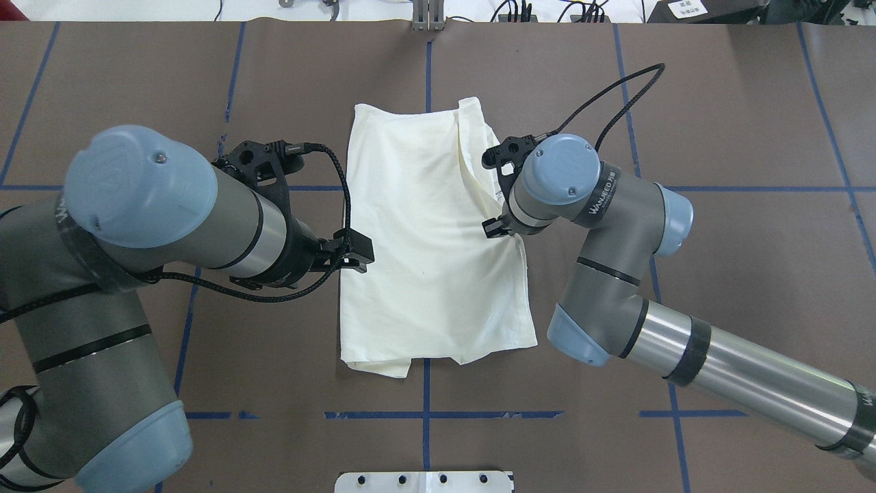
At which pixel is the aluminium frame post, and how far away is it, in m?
(427, 15), 0.991 m
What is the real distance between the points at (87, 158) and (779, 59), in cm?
123.5
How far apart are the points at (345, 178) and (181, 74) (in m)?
0.434
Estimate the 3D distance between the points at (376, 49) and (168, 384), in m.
0.842
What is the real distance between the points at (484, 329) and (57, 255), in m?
0.581
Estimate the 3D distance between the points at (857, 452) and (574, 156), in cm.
40.7
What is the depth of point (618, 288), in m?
0.537
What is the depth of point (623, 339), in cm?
53.2
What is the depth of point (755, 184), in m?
0.907
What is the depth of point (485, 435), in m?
0.748
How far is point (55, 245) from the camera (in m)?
0.314
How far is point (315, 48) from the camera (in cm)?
102.0
